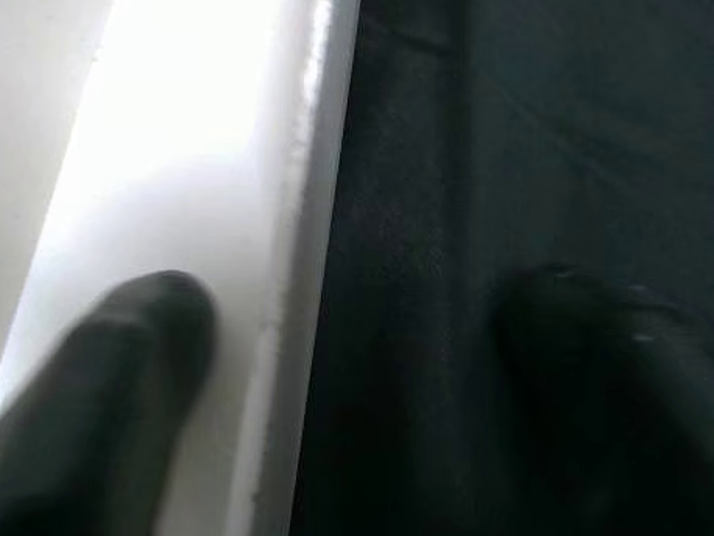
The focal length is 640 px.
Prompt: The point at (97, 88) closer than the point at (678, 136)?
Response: no

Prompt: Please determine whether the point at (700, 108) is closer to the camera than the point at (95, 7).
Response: yes

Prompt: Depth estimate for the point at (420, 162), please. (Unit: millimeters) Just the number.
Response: 120

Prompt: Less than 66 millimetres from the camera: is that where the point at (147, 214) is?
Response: no

